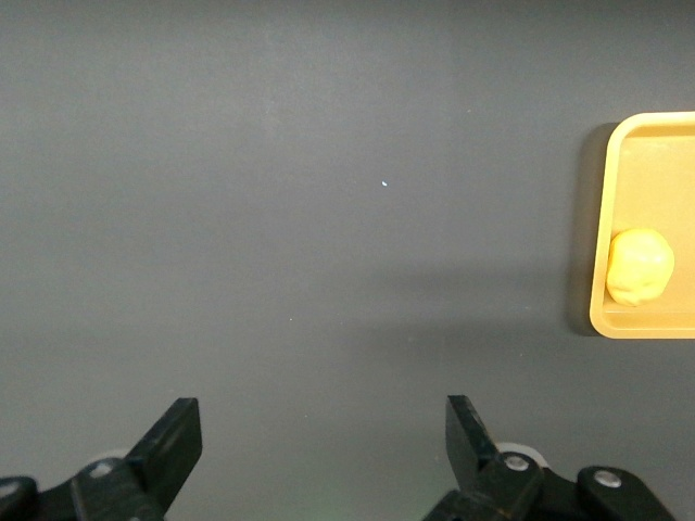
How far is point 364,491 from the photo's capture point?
617 millimetres

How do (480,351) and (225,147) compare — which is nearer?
(225,147)

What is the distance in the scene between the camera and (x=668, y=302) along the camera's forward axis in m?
0.527

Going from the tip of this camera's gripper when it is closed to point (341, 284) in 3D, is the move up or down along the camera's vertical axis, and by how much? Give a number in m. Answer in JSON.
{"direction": "up", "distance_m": 0.037}

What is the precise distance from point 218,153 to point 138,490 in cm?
47.8

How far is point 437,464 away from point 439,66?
527mm

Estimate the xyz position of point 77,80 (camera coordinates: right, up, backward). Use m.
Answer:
(-0.331, 0.224, -0.506)

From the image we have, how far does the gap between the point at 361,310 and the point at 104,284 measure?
0.347m

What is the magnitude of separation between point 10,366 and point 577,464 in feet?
2.691

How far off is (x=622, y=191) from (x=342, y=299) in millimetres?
365

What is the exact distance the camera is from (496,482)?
9.7 cm

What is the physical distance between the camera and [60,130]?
1.708ft

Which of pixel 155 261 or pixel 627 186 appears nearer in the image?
pixel 627 186

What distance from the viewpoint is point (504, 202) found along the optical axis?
513 millimetres

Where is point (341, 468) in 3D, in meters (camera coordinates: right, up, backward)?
(-0.014, -0.296, -0.610)

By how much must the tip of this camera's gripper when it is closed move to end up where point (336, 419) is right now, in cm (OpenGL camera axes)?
(-1.0, -15.5, -42.8)

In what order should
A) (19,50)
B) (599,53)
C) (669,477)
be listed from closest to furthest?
(599,53) < (19,50) < (669,477)

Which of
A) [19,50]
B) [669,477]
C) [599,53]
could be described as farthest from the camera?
[669,477]

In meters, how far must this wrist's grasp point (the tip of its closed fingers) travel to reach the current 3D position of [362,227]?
0.382

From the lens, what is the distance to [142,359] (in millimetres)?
587

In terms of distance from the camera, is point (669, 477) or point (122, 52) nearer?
point (122, 52)

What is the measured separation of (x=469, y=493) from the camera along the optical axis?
8.8 cm

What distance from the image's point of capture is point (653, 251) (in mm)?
465

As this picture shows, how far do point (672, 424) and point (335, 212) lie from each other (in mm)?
539

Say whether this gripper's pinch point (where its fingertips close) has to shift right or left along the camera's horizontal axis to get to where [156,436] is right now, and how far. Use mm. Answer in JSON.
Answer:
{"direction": "left", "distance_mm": 46}

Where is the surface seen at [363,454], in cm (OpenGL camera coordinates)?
(1.8, -27.2, -60.3)

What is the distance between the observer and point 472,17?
0.469m
